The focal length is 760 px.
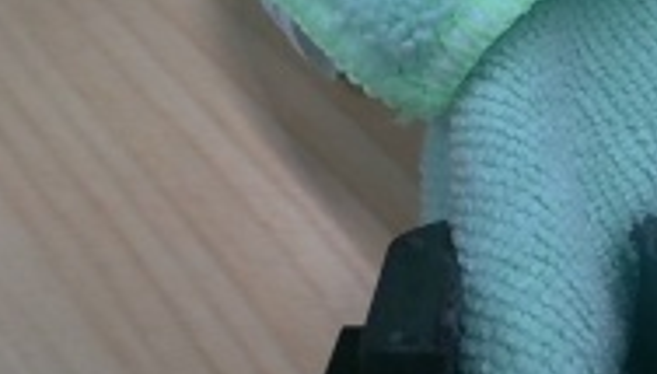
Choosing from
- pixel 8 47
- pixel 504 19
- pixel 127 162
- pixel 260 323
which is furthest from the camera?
pixel 8 47

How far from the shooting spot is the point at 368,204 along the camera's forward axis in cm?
13.0

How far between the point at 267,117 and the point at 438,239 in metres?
0.062

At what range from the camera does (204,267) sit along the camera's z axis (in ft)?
0.430

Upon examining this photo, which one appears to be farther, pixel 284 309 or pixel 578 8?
pixel 284 309

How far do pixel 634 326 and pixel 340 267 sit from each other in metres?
0.052

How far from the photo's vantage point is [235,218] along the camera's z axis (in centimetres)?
13.4

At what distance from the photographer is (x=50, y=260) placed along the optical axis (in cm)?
13.9

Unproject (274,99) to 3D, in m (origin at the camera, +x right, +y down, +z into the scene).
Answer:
(-0.009, -0.016, 0.145)

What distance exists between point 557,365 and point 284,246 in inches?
2.40

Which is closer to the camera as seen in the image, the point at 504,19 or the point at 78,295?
the point at 504,19

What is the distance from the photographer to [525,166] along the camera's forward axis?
8.9cm

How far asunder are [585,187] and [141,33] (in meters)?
0.100

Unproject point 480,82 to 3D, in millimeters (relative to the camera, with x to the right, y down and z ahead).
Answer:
(19, -13, 92)

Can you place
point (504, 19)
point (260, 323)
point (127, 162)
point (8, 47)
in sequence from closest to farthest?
point (504, 19)
point (260, 323)
point (127, 162)
point (8, 47)

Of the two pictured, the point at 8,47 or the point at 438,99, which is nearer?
the point at 438,99

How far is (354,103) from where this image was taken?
14.1cm

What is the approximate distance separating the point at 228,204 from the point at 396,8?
55mm

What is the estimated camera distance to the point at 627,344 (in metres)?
0.085

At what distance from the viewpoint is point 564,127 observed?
0.093 metres

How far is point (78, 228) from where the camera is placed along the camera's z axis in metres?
0.141

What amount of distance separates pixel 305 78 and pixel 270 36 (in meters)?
0.013

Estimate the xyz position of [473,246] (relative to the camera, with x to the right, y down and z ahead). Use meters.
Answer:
(0.017, 0.007, 0.087)
